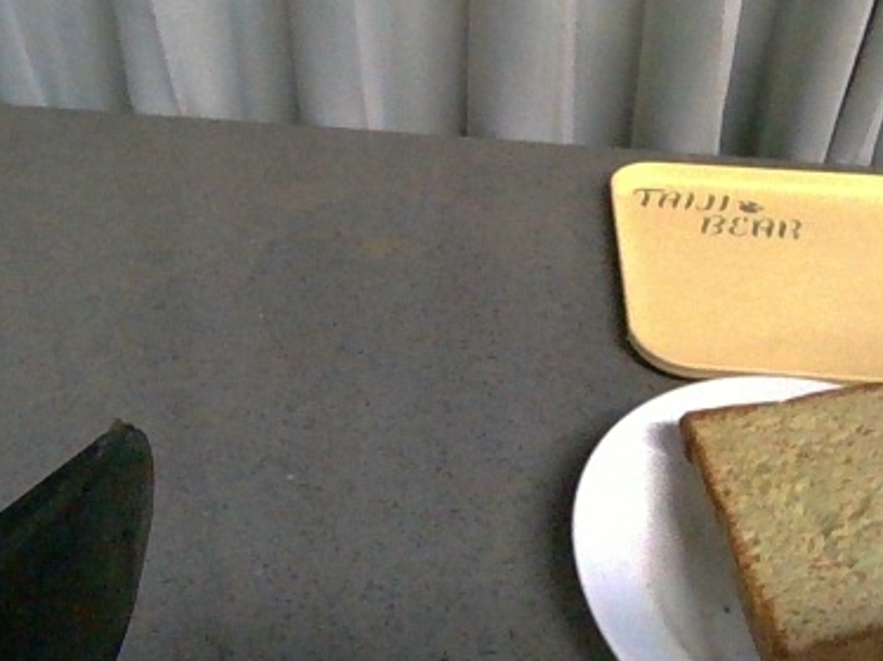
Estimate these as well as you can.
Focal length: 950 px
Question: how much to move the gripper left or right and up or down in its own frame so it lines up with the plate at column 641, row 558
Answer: Right: 6.9 centimetres / down: 20.9 centimetres

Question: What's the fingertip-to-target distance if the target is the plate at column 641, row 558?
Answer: Approximately 28.3 centimetres

